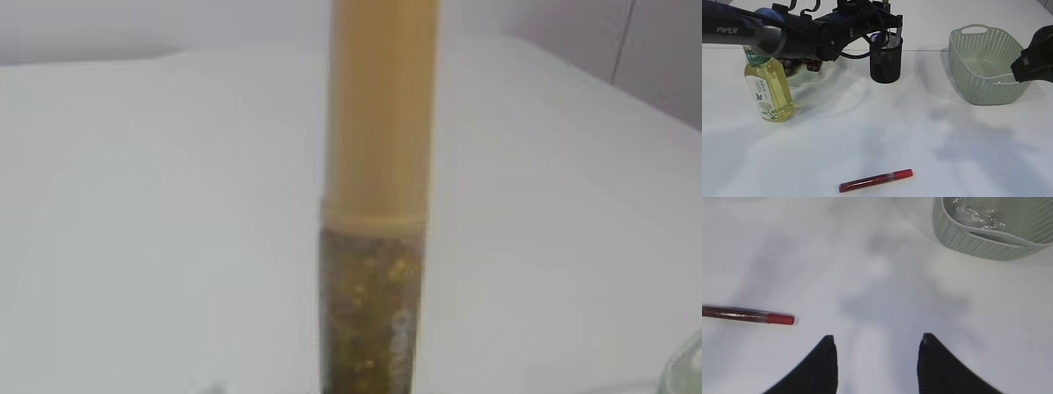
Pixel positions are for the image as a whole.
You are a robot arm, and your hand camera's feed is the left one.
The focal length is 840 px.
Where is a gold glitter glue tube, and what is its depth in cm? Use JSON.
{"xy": [377, 299], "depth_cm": 10.6}
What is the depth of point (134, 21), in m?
0.793
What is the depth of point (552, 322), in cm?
49.2
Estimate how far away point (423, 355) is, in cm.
45.3
